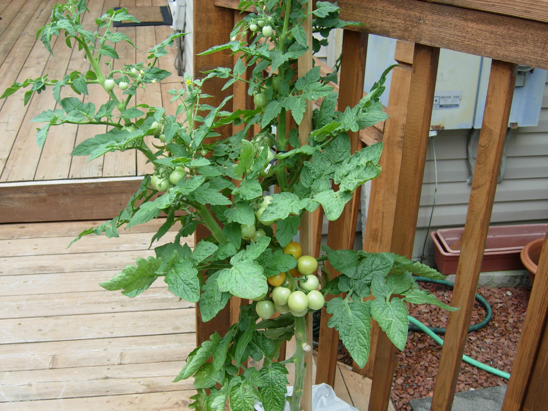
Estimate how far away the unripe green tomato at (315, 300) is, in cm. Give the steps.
Edges: (315, 290), (315, 310)
Physical span ≈ 3.5 cm
Span in the image = 310 − 290 = 20 px
Focal length ≈ 700 px
Depth = focal length × physical span / span in the image = 700 × 3.5 / 20 = 122.5 cm
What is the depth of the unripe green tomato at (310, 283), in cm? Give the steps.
Edges: (299, 284), (319, 284)
Physical span ≈ 3.7 cm
Span in the image = 319 − 299 = 20 px
Depth = focal length × physical span / span in the image = 700 × 3.7 / 20 = 129.5 cm
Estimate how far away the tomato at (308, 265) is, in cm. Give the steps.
Edges: (297, 264), (317, 264)
Physical span ≈ 3.3 cm
Span in the image = 317 − 297 = 20 px
Depth = focal length × physical span / span in the image = 700 × 3.3 / 20 = 115.5 cm
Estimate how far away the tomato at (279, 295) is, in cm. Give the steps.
Edges: (271, 294), (290, 294)
Physical span ≈ 3.4 cm
Span in the image = 290 − 271 = 19 px
Depth = focal length × physical span / span in the image = 700 × 3.4 / 19 = 125.3 cm
